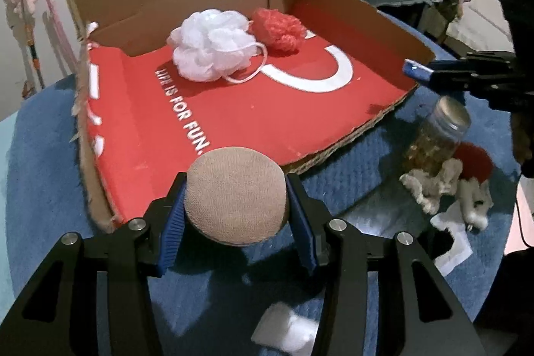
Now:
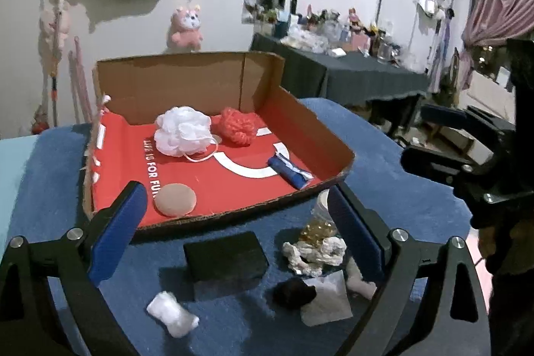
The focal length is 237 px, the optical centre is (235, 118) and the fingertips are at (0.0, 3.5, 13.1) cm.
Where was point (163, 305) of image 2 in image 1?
[281, 327]
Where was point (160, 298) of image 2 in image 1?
[270, 316]
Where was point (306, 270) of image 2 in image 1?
[427, 208]
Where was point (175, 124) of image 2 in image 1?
[203, 34]
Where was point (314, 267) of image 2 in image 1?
[433, 201]
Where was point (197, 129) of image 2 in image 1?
[236, 35]
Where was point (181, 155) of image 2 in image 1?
[219, 78]
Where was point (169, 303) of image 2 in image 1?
[288, 320]
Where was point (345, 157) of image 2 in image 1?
[422, 56]
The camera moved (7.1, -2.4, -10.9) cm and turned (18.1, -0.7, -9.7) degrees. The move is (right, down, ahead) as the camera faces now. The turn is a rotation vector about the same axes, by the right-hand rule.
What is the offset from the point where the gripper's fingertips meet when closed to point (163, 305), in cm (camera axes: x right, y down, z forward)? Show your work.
Match in image 1: (281, 327)
Lens distortion: too large to triangulate
Depth by eye ≈ 15.8 cm
Right of the camera ≈ -6.6 cm
Down from the camera ≈ 17.1 cm
From the fingertips = (right, down, depth) - fingertips = (-6.6, 17.1, 15.8) - (0.0, 3.5, 13.1) = (-6.6, 13.6, 2.7) cm
Is that point where the fingertips would close? no
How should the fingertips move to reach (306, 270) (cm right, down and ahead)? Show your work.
Match in image 1: (427, 208)
Lens distortion: too large to triangulate
Depth by eye ≈ 21.5 cm
Right of the camera ≈ 7.9 cm
Down from the camera ≈ 17.0 cm
From the fingertips = (right, down, depth) - fingertips = (7.9, 17.0, 21.5) - (0.0, 3.5, 13.1) = (7.9, 13.5, 8.4) cm
Is that point where the fingertips would close? no
